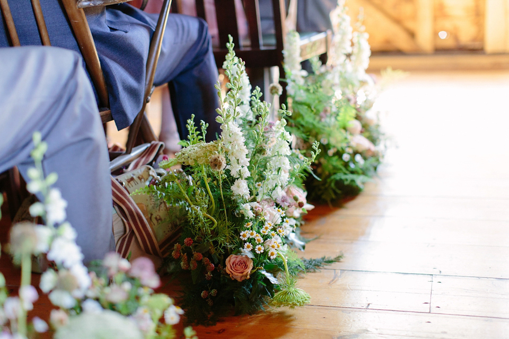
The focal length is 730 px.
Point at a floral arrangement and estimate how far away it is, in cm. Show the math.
Pixel: (238, 208)
Opposite edges: (231, 43), (236, 312)
Apparent size = √((236 − 231)² + (312 − 43)²) = 269 px
Physical size ≈ 55.6 cm
Depth = focal length × physical size ÷ apparent size = 730 × 55.6 ÷ 269 = 150.9 cm
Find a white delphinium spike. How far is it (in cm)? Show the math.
Pixel: (293, 63)
Opposite edges: (292, 30), (295, 97)
Apparent size = √((295 − 292)² + (97 − 30)²) = 67 px
Physical size ≈ 17.9 cm
Depth = focal length × physical size ÷ apparent size = 730 × 17.9 ÷ 67 = 195.0 cm
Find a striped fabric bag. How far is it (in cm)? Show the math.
Pixel: (141, 212)
Opposite edges: (135, 160), (146, 255)
Apparent size = √((146 − 135)² + (255 − 160)²) = 96 px
Physical size ≈ 20.9 cm
Depth = focal length × physical size ÷ apparent size = 730 × 20.9 ÷ 96 = 158.9 cm
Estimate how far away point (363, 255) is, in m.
1.660
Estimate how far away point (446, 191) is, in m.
1.974
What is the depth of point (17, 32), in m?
1.419
